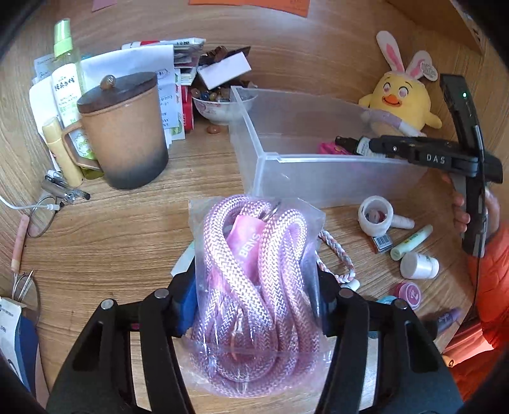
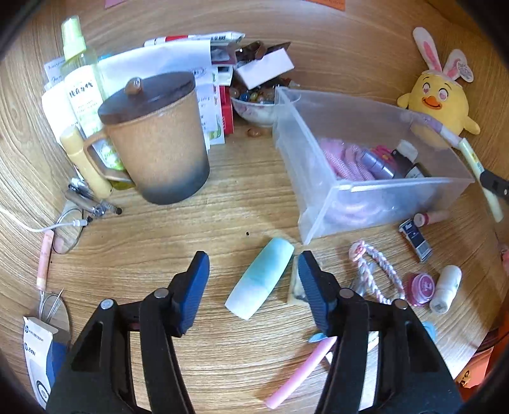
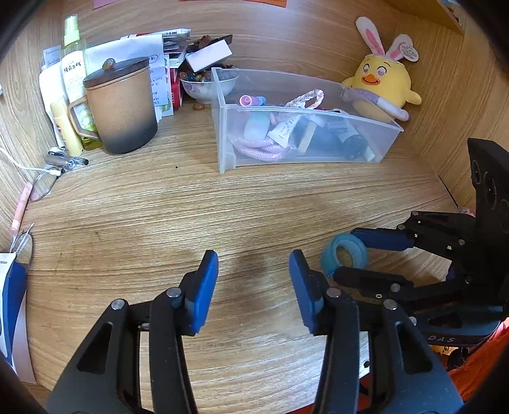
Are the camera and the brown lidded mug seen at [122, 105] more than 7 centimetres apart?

yes

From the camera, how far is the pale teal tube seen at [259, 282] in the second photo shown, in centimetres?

13.5

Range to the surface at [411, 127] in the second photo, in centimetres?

23.7

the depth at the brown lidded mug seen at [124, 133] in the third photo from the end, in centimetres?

14.1

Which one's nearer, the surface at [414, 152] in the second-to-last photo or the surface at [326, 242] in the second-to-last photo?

surface at [326, 242] in the second-to-last photo

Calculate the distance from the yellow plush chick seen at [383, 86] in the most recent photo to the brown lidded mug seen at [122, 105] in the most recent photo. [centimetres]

45.9

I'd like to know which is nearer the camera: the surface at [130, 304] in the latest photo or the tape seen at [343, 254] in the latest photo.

surface at [130, 304] in the latest photo

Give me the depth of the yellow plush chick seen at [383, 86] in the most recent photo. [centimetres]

28.5

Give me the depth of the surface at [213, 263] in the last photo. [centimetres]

10.5

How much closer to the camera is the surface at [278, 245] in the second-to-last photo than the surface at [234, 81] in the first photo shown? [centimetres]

10.8

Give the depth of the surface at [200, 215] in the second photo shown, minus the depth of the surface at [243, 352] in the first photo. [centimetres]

11.3

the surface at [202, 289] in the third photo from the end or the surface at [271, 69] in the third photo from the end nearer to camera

surface at [202, 289] in the third photo from the end

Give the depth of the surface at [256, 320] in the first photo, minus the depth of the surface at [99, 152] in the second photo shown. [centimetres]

-7.1

